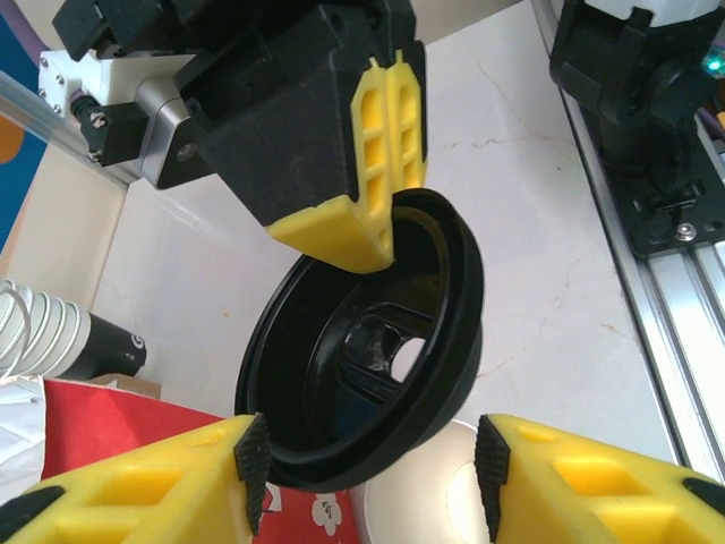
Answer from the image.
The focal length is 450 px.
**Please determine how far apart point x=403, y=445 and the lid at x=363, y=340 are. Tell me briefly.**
Roughly 51 mm in a straight line.

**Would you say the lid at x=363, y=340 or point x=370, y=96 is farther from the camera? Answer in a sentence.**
The lid at x=363, y=340 is more distant.

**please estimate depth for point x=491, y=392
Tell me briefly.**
351 mm, roughly.

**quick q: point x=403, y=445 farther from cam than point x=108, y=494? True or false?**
True.

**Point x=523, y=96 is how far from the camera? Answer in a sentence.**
I'd say 458 mm.

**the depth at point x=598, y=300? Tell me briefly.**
Approximately 341 mm.

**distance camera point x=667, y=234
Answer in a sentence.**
Point x=667, y=234 sits about 327 mm away.

